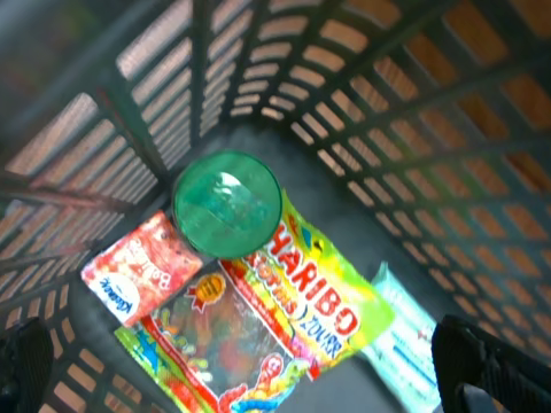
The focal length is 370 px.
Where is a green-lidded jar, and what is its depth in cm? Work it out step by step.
Position in the image: (226, 202)
Endpoints: (173, 204), (281, 204)
Apparent size = 281 - 173 = 108 px
Physical size ≈ 6.4 cm
Distance from the camera = focal length · physical size / apparent size = 370 · 6.4 / 108 = 21.9 cm
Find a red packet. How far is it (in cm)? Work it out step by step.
Position in the image: (140, 271)
Endpoints: (119, 241), (165, 298)
Apparent size = √((165 - 119)² + (298 - 241)²) = 73 px
Physical size ≈ 5.3 cm
Distance from the camera = focal length · physical size / apparent size = 370 · 5.3 / 73 = 26.9 cm
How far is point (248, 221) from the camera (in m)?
0.224
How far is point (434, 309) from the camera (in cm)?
34.6
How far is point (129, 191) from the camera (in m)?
0.223
